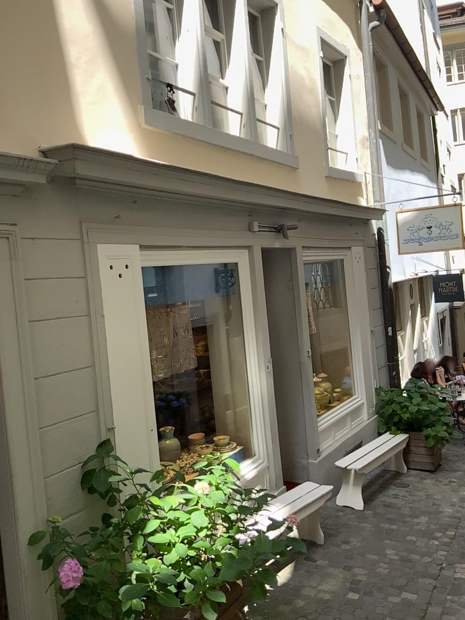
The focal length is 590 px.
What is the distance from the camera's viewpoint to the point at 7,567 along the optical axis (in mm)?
3055

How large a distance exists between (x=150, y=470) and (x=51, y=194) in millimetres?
1725

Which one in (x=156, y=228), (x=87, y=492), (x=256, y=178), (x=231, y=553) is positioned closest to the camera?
(x=231, y=553)

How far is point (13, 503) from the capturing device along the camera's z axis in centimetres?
304

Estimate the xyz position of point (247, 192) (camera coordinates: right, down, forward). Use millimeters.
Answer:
(122, -952, 4735)

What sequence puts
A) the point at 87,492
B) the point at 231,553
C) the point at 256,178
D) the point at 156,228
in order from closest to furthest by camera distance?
the point at 231,553
the point at 87,492
the point at 156,228
the point at 256,178

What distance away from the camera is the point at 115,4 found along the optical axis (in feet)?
12.5

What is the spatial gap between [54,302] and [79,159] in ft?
2.71

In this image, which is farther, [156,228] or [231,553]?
[156,228]

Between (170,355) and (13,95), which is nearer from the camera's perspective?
(13,95)

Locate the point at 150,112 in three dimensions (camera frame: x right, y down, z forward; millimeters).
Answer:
(-590, -1431, 4222)

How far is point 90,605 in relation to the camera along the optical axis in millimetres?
2960

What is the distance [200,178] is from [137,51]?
3.14ft

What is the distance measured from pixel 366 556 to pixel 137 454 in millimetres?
2258

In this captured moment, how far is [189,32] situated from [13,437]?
3376 mm

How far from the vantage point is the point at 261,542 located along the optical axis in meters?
2.99

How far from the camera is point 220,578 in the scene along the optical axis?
9.47 ft

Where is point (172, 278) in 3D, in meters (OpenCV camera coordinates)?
(-0.45, -0.25, 4.49)

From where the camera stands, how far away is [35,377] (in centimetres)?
314

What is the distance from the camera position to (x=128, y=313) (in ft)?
12.4

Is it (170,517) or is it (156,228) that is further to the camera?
(156,228)

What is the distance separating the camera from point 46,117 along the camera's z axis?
3289 mm

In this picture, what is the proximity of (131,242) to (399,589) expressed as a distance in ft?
10.1
